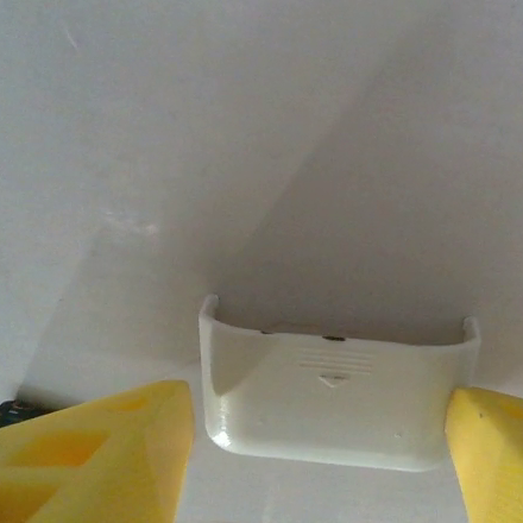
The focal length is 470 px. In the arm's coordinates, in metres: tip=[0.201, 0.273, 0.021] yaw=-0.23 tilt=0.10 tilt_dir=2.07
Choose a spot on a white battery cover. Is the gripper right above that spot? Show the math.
White battery cover: at (338, 416)
Going straight down, the gripper lands at: (324, 404)
Gap right in the picture ≈ 0.002 m
Gap up in the picture ≈ -0.001 m
Picture right, in the arm's axes = (cos(yaw), sin(yaw)) = (cos(-0.23), sin(-0.23)) = (0.974, -0.228)
Picture up, in the arm's axes = (-sin(yaw), cos(yaw)) = (0.228, 0.974)
Move = gap right × picture right + gap up × picture up = 0.002 × (0.974, -0.228) + (-0.001) × (0.228, 0.974) = (0.002, -0.001) m
Target = tip + move = (0.201, 0.273) + (0.002, -0.001) = (0.203, 0.272) m
Distance to move = √(0.002² + (-0.001)²) = 0.002 m
Lined up (within 0.02 m)? 0.002 < 0.02, so yes
